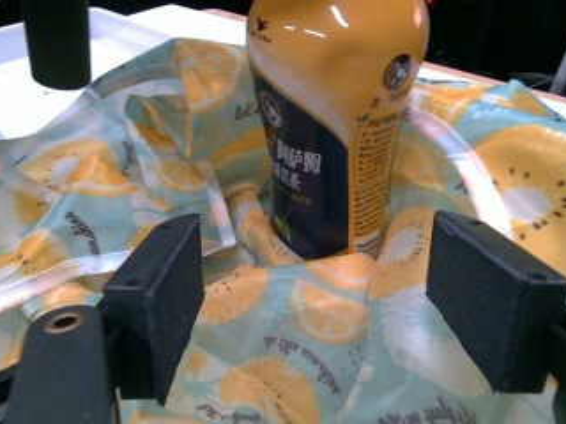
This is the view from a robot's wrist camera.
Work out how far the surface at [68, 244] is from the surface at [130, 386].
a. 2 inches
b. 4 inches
b. 4 inches

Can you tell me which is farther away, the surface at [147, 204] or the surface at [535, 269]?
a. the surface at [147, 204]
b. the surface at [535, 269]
a. the surface at [147, 204]

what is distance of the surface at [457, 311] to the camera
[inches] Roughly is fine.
3 inches

